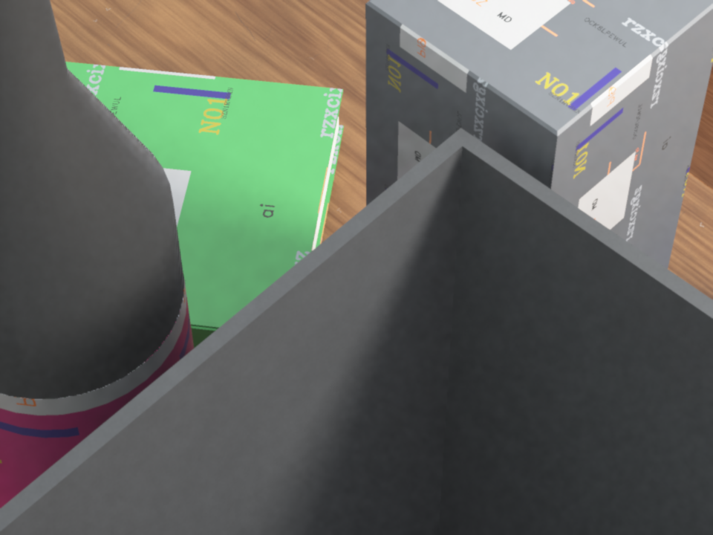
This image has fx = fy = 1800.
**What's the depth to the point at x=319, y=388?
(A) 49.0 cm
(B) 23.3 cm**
A

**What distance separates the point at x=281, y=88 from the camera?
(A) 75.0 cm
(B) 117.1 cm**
A

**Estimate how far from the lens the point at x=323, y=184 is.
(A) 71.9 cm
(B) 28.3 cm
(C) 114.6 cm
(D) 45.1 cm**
A

